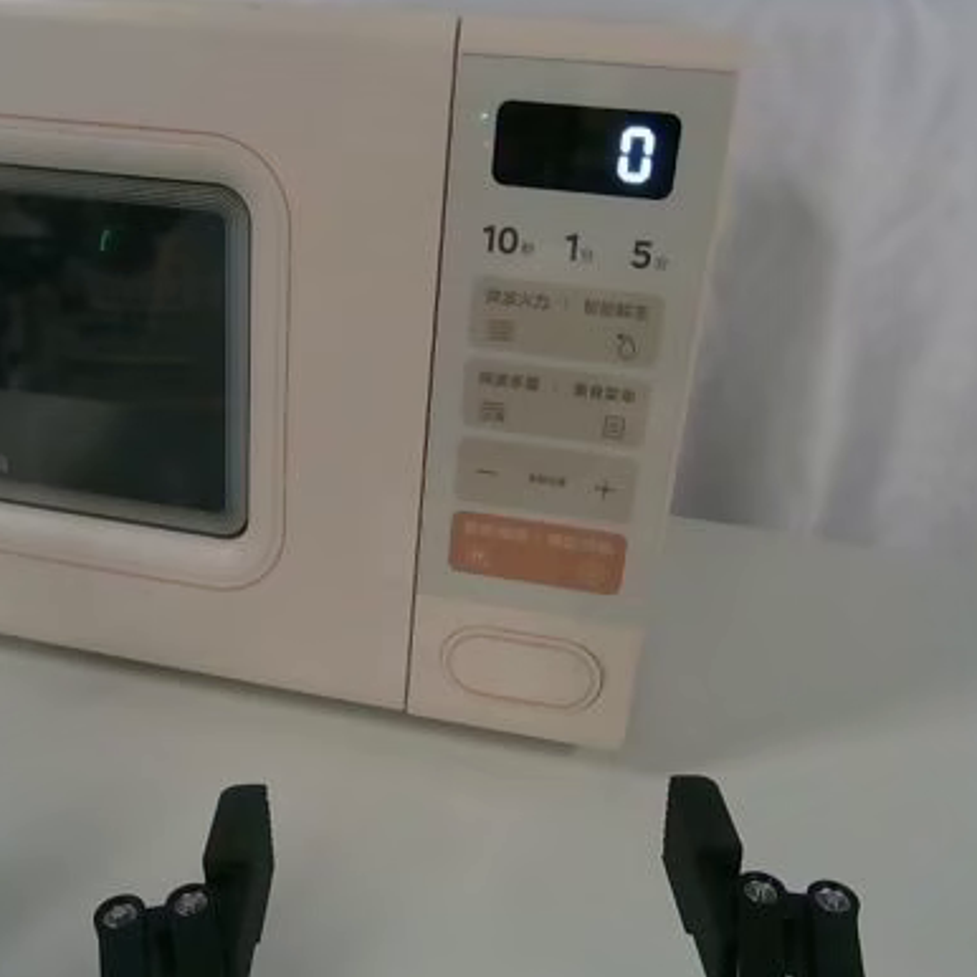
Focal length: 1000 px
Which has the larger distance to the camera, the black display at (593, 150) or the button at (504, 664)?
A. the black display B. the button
B. the button
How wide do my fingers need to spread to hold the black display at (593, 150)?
2.3 centimetres.
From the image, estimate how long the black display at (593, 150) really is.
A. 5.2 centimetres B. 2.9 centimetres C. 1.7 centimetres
A. 5.2 centimetres
